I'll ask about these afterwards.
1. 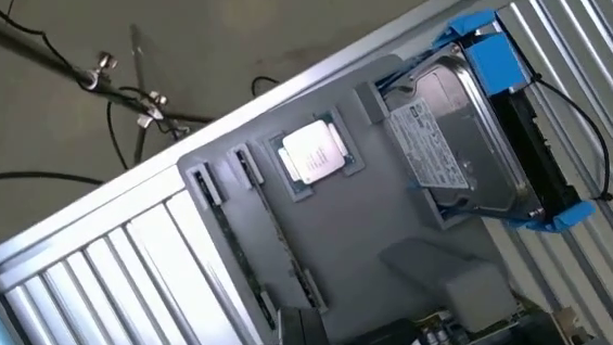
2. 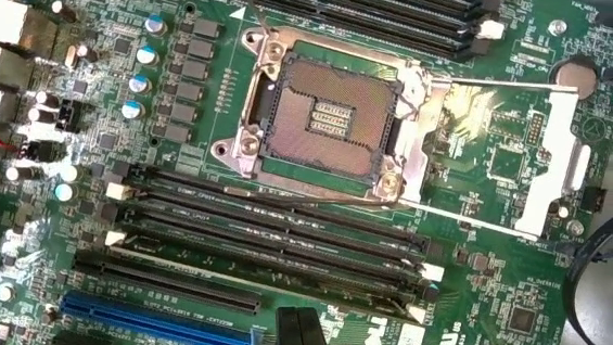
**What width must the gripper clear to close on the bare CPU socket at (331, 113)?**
5.8 centimetres

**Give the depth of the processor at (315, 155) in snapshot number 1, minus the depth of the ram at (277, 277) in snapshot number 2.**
14.5 centimetres

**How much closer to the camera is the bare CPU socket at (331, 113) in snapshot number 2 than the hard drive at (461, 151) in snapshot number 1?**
3.6 centimetres

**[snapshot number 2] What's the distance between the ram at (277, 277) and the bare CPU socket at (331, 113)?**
8.2 centimetres

